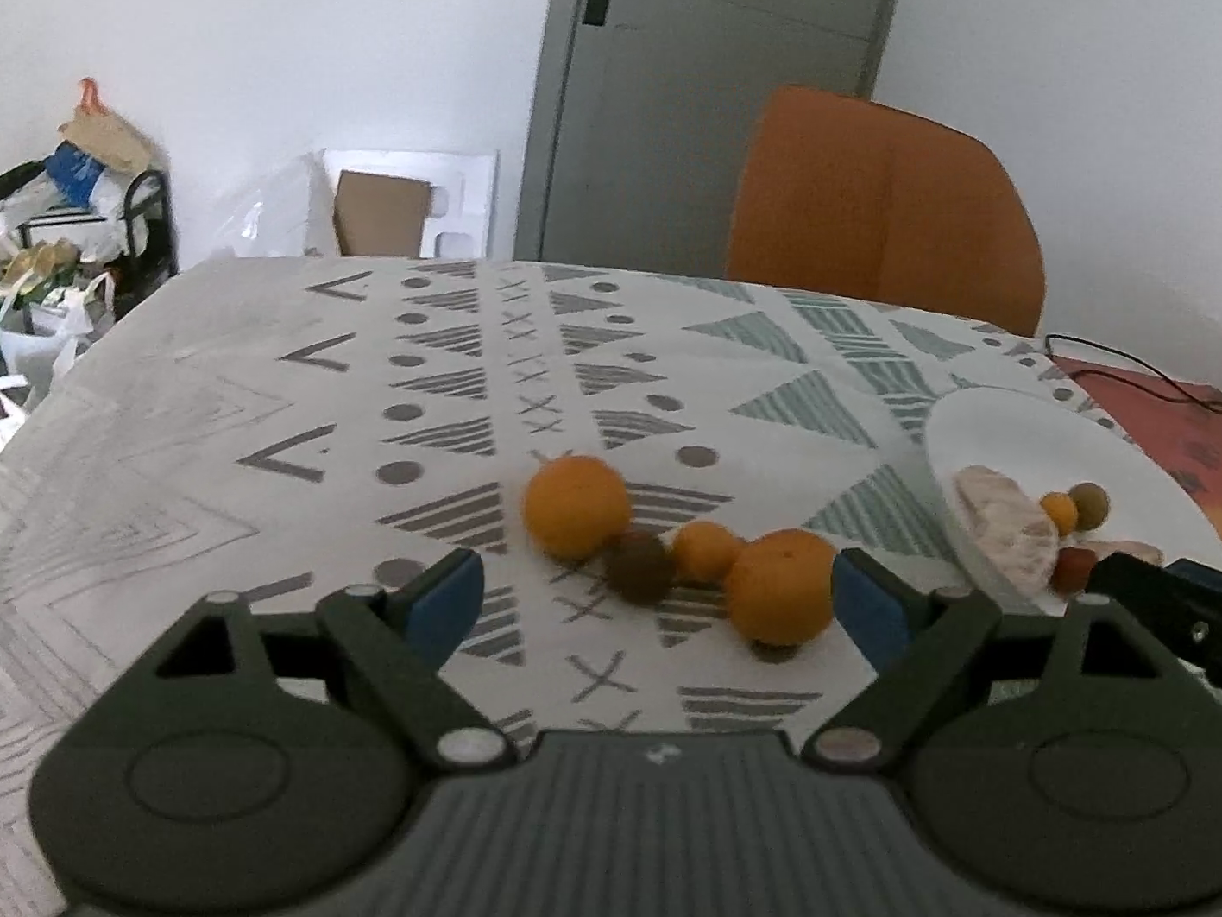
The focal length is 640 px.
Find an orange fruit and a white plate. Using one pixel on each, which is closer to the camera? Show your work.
Orange fruit: pixel (578, 505), depth ≈ 21.3 cm
White plate: pixel (1029, 439), depth ≈ 32.0 cm
Comparison: 21.3 < 32.0
Closer: orange fruit
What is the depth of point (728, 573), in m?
0.21
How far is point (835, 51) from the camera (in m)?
1.45
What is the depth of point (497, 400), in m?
0.29
